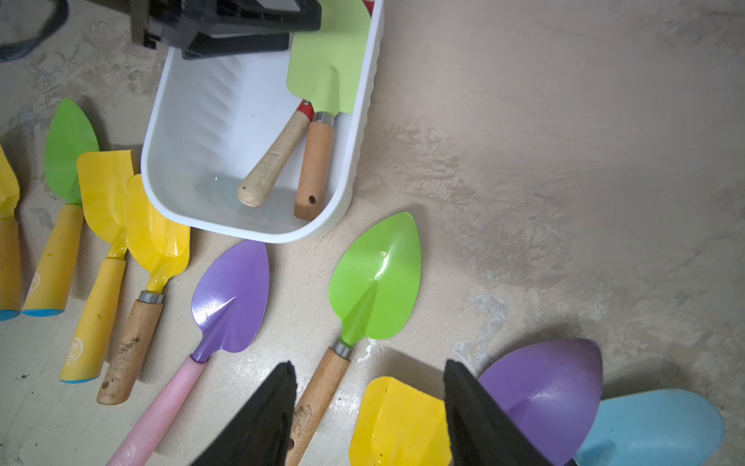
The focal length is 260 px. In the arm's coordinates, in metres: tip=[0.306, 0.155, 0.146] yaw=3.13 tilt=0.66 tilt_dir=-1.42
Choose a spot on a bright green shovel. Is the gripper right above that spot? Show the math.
Bright green shovel: at (374, 279)
Going straight down, the gripper lands at: (388, 326)
Offset right in the picture ≈ -0.011 m
Offset up in the picture ≈ 0.037 m
Picture right, in the arm's axes = (cos(yaw), sin(yaw)) = (cos(3.13), sin(3.13)) = (-1.000, 0.012)
Picture up, in the arm's axes = (-sin(yaw), cos(yaw)) = (-0.012, -1.000)
Move = offset right * picture right + offset up * picture up = -0.011 * (-1.000, 0.012) + 0.037 * (-0.012, -1.000) = (0.011, -0.037) m
Goal = tip + move = (0.306, 0.155) + (0.011, -0.037) = (0.317, 0.118) m
Distance to move = sqrt(0.011^2 + (-0.037)^2) = 0.039 m
Lined up (within 0.02 m)? 0.039 >= 0.02, so no
